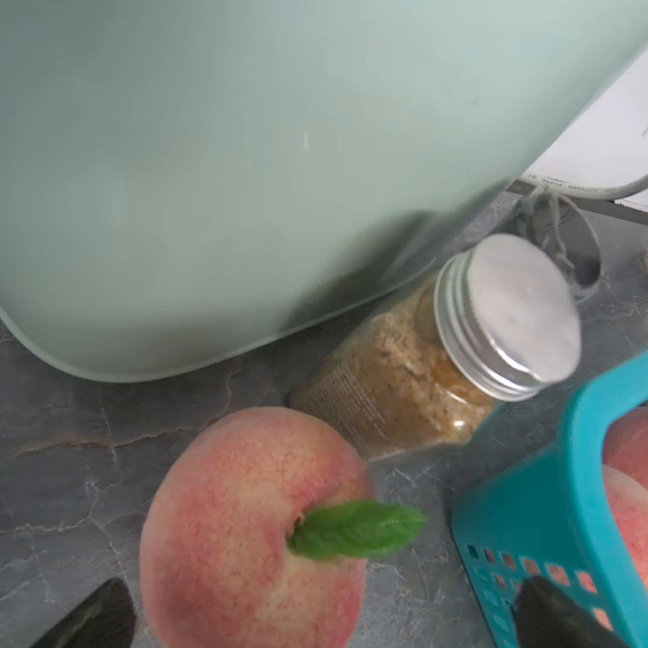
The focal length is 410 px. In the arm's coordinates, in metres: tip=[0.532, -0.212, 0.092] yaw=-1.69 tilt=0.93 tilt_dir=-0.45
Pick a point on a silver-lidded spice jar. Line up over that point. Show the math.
Silver-lidded spice jar: at (436, 369)
Spot straight below the gripper: (299, 589)
Gap right in the picture ≈ 0.032 m
Gap up in the picture ≈ 0.054 m
Picture right, in the arm's axes = (cos(yaw), sin(yaw)) = (cos(-1.69), sin(-1.69)) = (-0.119, -0.993)
Picture up, in the arm's axes = (-sin(yaw), cos(yaw)) = (0.993, -0.119)
Move = gap right * picture right + gap up * picture up = 0.032 * (-0.119, -0.993) + 0.054 * (0.993, -0.119) = (0.050, -0.038) m
Goal = tip + move = (0.532, -0.212) + (0.050, -0.038) = (0.582, -0.250) m
Length of the move = sqrt(0.050^2 + (-0.038)^2) = 0.063 m
Lined up before the move (within 0.02 m)? 0.063 >= 0.02, so no
